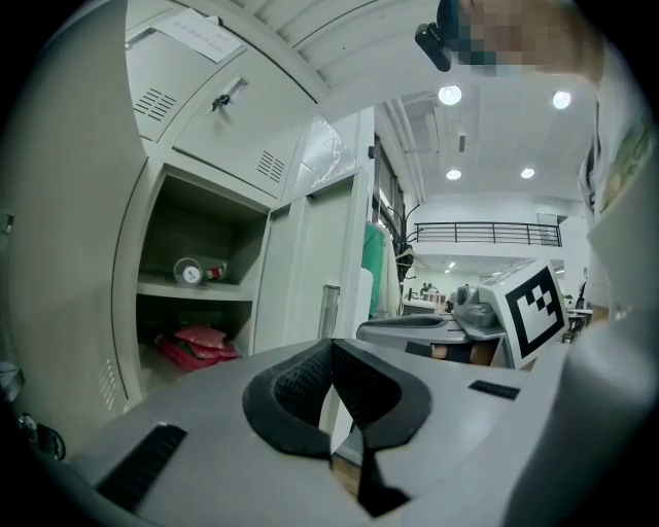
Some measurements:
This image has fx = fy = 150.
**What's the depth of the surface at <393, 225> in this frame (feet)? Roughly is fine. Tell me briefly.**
The camera is 13 feet from the surface at <393, 225>.

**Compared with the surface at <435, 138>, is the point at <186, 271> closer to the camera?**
Yes.

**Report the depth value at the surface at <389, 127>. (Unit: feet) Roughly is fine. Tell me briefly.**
Its depth is about 10 feet.

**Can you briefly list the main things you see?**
Lockers, red packages, patterned marker, railing, ceiling lights

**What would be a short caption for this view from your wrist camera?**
Gripper facing an open metal locker

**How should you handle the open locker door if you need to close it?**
Push it gently on its hinges, keeping the gripper clear of the closing edge.

